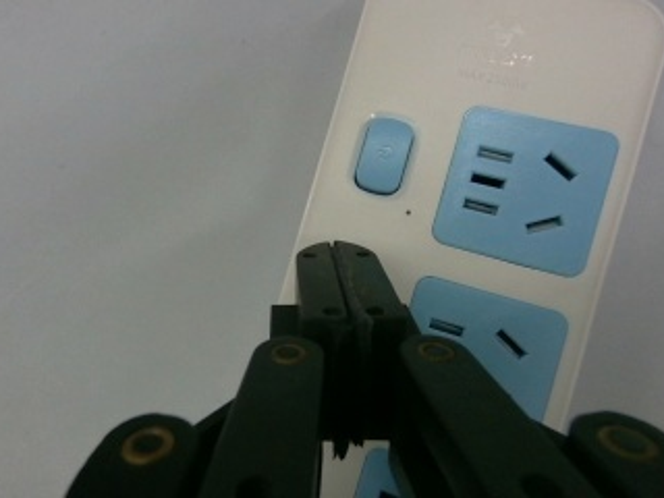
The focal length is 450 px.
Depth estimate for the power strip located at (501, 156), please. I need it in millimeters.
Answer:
It's roughly 105 mm from the lens.
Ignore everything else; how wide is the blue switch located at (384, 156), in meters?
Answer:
Looks like 0.011 m.
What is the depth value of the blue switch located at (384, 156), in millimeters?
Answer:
It's roughly 109 mm from the lens.
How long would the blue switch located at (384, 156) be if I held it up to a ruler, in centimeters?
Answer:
Maybe 1.9 cm.
